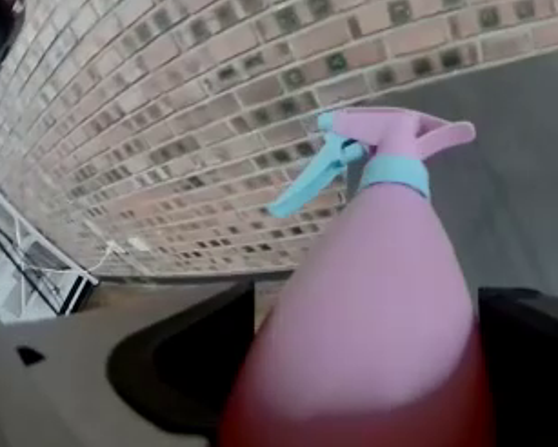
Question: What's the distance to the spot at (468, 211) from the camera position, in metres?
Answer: Approx. 0.210 metres

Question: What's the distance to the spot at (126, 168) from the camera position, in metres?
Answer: Approx. 0.949 metres

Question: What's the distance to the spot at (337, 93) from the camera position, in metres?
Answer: Approx. 0.532 metres

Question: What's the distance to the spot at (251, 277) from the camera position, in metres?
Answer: Approx. 1.312 metres

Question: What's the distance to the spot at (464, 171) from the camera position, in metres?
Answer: Approx. 0.235 metres

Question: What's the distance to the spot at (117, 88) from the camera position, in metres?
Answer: Approx. 0.687 metres

